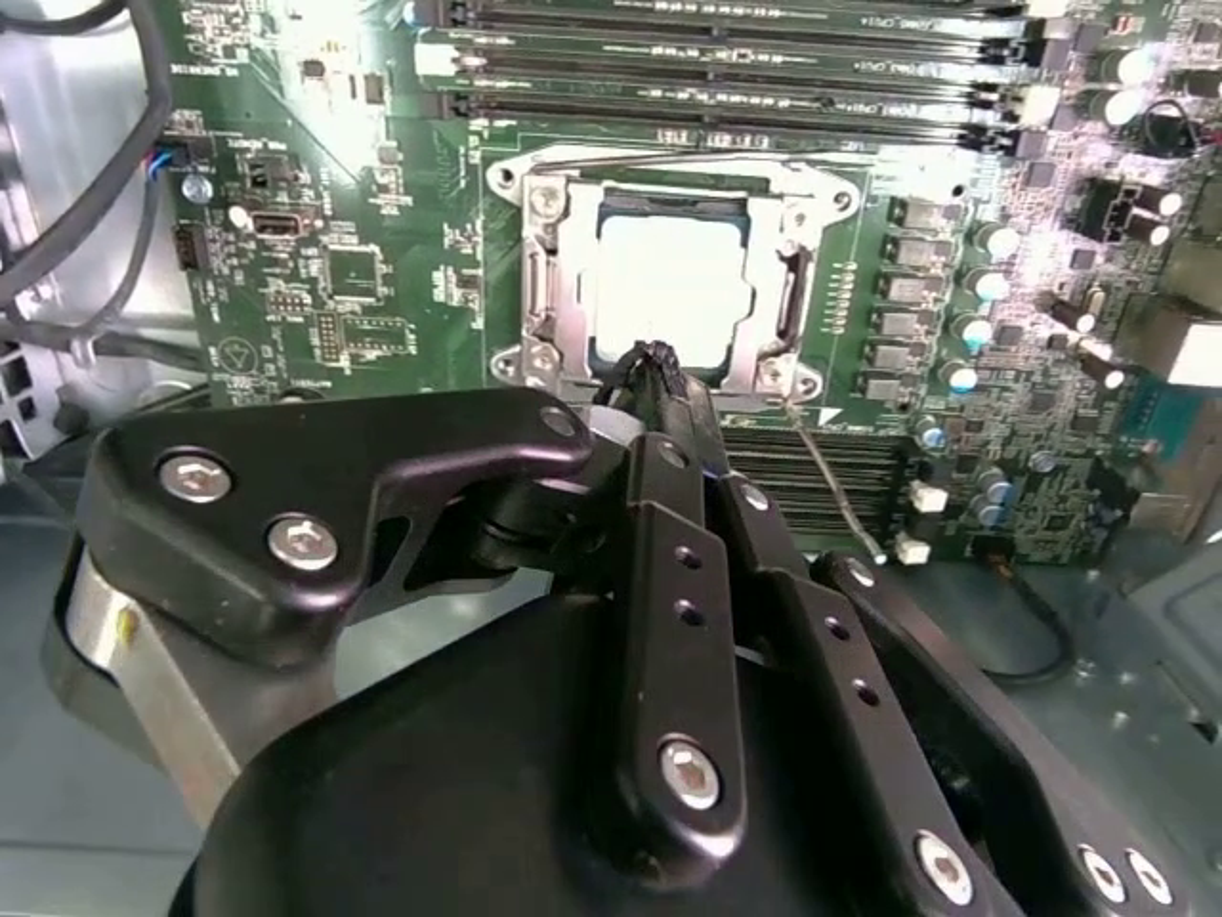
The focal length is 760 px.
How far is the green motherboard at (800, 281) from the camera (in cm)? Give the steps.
Actual size ≈ 29.1 cm
Edge pixels: (189, 281), (1161, 281)
Size in the image = 1161 − 189 = 972 px
Distance from the camera = focal length × actual size / size in the image = 760 × 29.1 / 972 = 22.8 cm
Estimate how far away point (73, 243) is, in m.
0.174
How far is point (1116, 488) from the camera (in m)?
0.239
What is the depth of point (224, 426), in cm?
8.1
